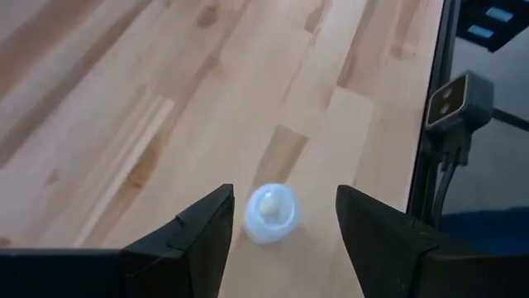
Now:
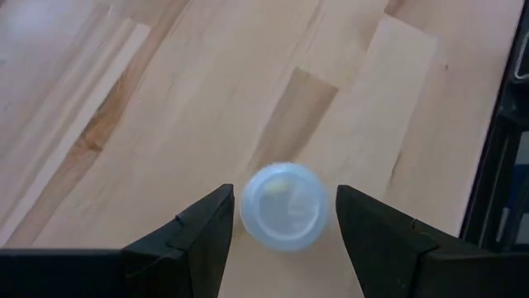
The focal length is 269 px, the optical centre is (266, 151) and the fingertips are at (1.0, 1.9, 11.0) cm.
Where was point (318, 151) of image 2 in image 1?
[296, 183]
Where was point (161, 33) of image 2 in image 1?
[182, 105]
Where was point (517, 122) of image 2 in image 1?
[433, 155]
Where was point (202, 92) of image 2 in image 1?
[212, 143]
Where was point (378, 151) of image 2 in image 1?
[339, 182]
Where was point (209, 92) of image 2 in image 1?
[218, 143]
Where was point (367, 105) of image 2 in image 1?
[329, 149]
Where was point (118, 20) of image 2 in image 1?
[152, 97]
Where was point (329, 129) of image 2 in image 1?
[303, 167]
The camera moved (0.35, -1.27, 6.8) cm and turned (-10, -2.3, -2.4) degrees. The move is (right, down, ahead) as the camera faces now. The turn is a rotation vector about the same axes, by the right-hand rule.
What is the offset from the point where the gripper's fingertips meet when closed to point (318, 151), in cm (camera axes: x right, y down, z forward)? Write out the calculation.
In image 1: (296, 183)
Lens distortion: small
Corrected for the turn = (296, 183) rotated by (10, 2.3, 2.4) degrees = (306, 137)
Disparity in y = 137 - 151 = -14 px
Pixels from centre = 137 - 151 = -14 px
Depth = (focal length * move down - pixels from centre * move ahead) / disparity = (269 * (-1.27) - (-14) * 6.8) / (-14) = (-341.63 - (-95.2)) / (-14) = -246.43 / (-14) = 17.6 cm
Right of the camera = (x - centre x) * depth / focal length = (318 - 266) * 17.6 / 269 = 3.4 cm
Down from the camera = (y - centre y) * depth / focal length = (151 - 151) * 17.6 / 269 = 0.0 cm
Offset = (right, down, depth) - fingertips = (3.4, 0.0, 17.6) - (1.0, 1.9, 11.0) = (2.4, -1.9, 6.6) cm
Is that point where the fingertips would close? no
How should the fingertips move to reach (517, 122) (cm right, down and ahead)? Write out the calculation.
In image 1: (433, 155)
Lens distortion: small
Corrected for the turn = (433, 155) rotated by (10, 2.3, 2.4) degrees = (451, 115)
Disparity in x = 451 - 517 = -66 px
Pixels from centre = 451 - 266 = 185 px
Depth = (focal length * move right - pixels from centre * move ahead) / disparity = (269 * 0.35 - 185 * 6.8) / (-66) = (94.15 - 1258) / (-66) = -1163.85 / (-66) = 17.6 cm
Right of the camera ~ 16.7 cm
Down from the camera ~ -2.0 cm
Offset = (right, down, depth) - fingertips = (16.7, -2.0, 17.6) - (1.0, 1.9, 11.0) = (15.7, -3.9, 6.6) cm
Is that point where the fingertips would close? no
